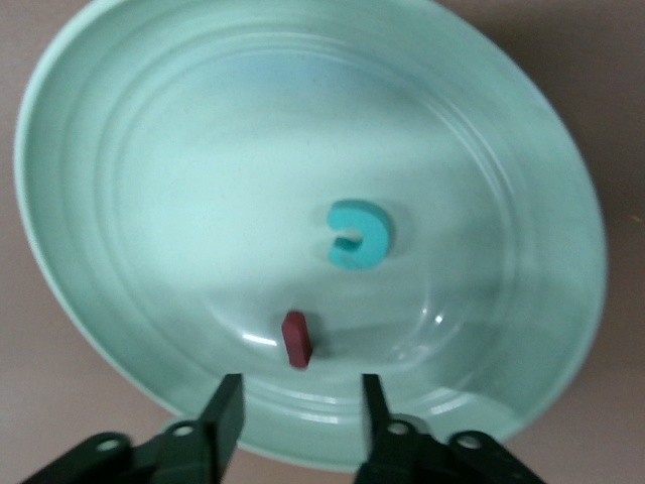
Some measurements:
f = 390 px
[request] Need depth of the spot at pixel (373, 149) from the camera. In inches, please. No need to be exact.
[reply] Its depth is about 5 inches.
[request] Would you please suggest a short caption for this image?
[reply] Gripper above a dish with two small objects
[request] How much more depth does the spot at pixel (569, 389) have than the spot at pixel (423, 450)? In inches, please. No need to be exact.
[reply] Roughly 2 inches.
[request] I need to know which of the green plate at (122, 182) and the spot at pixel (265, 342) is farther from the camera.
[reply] Looks like the spot at pixel (265, 342).
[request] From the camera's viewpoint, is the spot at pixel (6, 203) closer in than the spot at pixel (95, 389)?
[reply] yep
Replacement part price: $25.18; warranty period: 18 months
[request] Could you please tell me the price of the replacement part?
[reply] $25.18
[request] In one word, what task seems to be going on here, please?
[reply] Grasping
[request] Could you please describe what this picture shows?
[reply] A pale green round dish holding a turquoise curved piece and a small dark red piece sits on a brownish surface, with two black gripper fingers at the bottom edge.
